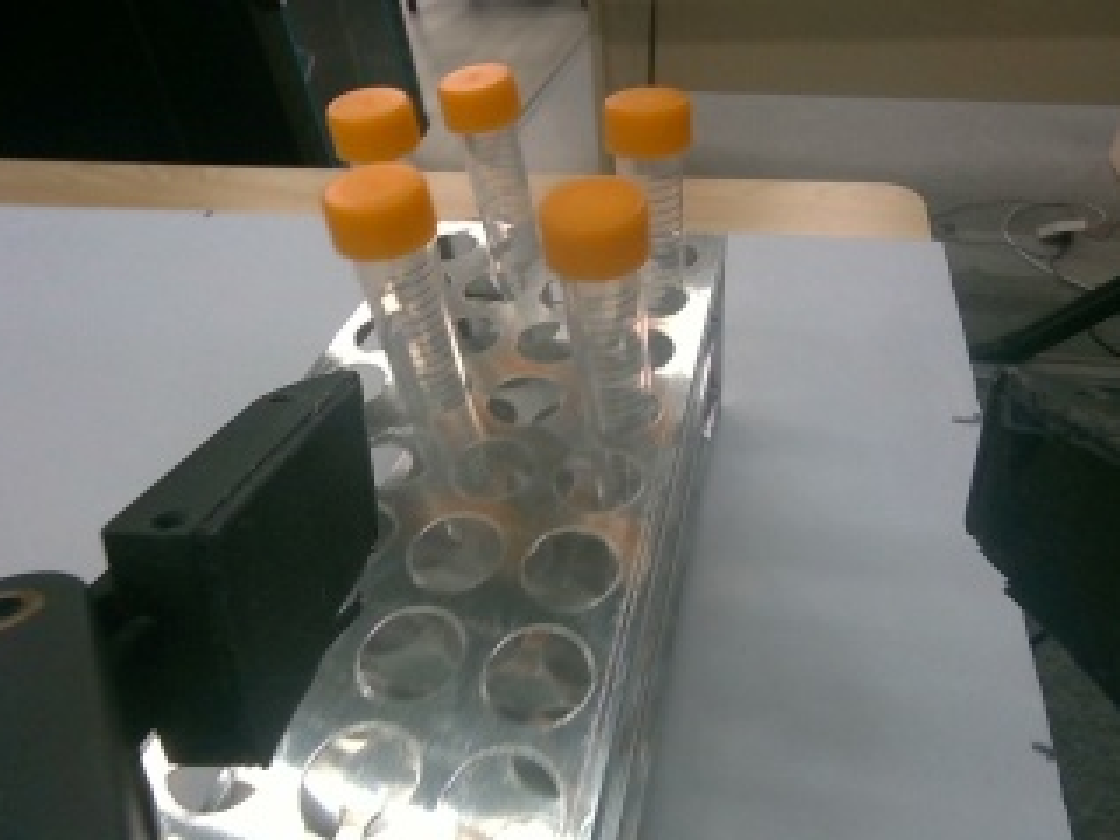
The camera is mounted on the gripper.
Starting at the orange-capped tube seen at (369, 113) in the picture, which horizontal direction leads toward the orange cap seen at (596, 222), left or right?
Right
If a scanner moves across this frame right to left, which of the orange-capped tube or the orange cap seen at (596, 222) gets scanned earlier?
The orange cap
